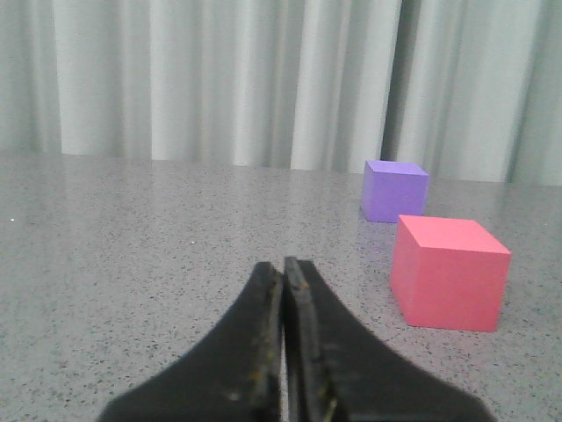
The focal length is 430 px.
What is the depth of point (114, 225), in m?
0.43
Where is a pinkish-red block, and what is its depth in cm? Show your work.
Pixel: (450, 264)
Edges: (392, 268), (505, 278)
Size in pixels = √((505 - 392)² + (278 - 268)²) = 113 px
Real size ≈ 8.1 cm
Distance from the camera = focal length × real size / size in pixels = 430 × 8.1 / 113 = 30.8 cm
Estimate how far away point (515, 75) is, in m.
0.67
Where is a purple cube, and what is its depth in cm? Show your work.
Pixel: (395, 186)
Edges: (363, 189), (425, 194)
Size in pixels = √((425 - 363)² + (194 - 189)²) = 62 px
Real size ≈ 7.0 cm
Distance from the camera = focal length × real size / size in pixels = 430 × 7.0 / 62 = 48.5 cm
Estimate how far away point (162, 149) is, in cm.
70.2
